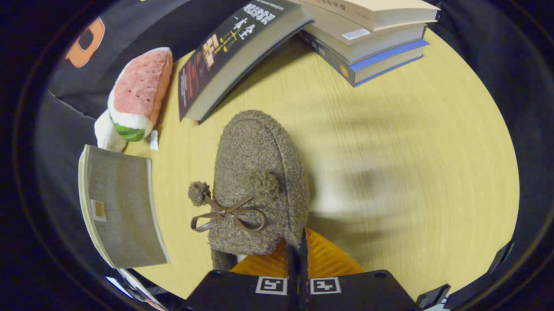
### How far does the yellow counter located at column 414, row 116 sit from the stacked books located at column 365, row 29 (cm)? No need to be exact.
It comes to 14 cm.

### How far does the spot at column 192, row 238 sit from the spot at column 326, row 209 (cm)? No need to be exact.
It comes to 24 cm.

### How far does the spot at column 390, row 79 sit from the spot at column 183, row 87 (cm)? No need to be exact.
It comes to 35 cm.

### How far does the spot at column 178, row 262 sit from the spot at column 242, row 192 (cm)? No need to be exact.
It comes to 33 cm.

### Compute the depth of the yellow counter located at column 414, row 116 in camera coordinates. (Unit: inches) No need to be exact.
That's 7 in.

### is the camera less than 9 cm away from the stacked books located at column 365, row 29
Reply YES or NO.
NO

